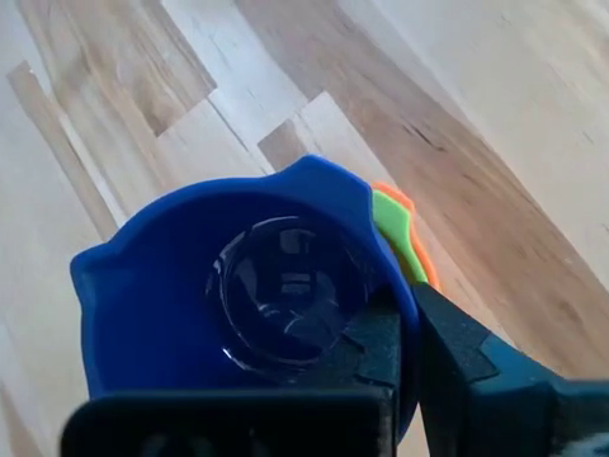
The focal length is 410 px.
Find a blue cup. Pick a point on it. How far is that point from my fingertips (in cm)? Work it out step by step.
Where the fingertips would meet: pixel (406, 300), depth ≈ 10.9 cm
Blue cup: pixel (225, 287), depth ≈ 12.7 cm
Forward = object depth - fingertip depth = 12.7 - 10.9 = 1.8 cm
Right of the fingertips ≈ -5.4 cm
Down from the fingertips ≈ -0.1 cm
Distance = √(forward² + right² + down²) = √(1.8² + (-5.4)² + (-0.1)²) = 5.7 cm
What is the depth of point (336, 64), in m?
0.204
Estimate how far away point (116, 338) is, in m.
0.097
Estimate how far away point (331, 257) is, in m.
0.124
